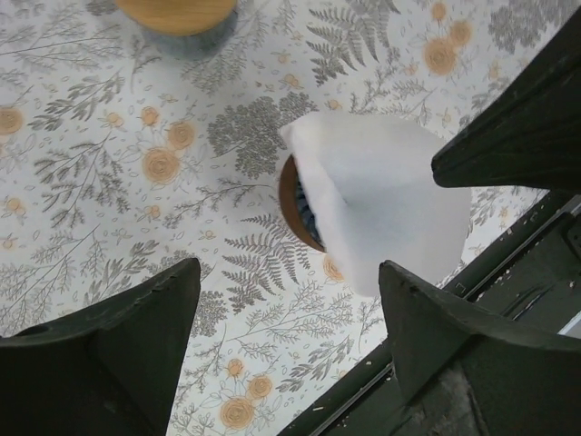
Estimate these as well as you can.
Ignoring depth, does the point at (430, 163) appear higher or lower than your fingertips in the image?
Higher

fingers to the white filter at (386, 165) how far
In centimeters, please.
Roughly 8.6 centimeters

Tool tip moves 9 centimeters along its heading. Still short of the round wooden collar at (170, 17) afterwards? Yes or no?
Yes

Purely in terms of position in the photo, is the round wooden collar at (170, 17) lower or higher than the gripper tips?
Higher

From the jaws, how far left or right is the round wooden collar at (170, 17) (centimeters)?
10.0 centimeters left

